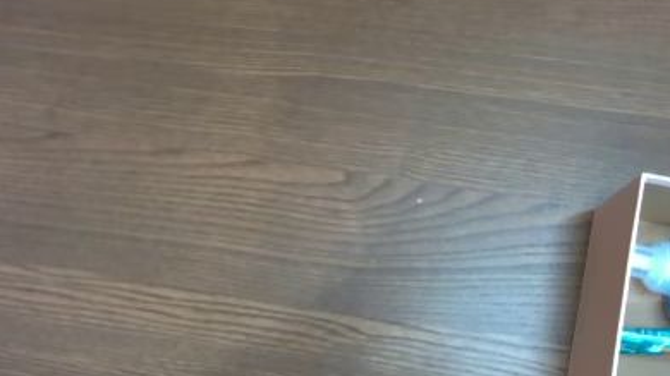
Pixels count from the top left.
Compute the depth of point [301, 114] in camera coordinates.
51.6 centimeters from the camera.

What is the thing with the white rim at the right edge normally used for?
It is an open box, normally used for holding and storing things.

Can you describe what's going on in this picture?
The view looks down on a brown surface with a wavy wood grain, most of it empty. At the lower right, part of an open box with a white rim is visible, holding a pale bluish translucent object and a shiny teal one.

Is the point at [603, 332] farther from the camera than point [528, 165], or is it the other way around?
It would be point [528, 165].

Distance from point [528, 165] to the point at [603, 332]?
I get 16.7 centimeters.

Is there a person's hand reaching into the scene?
No, there is no hand in view.

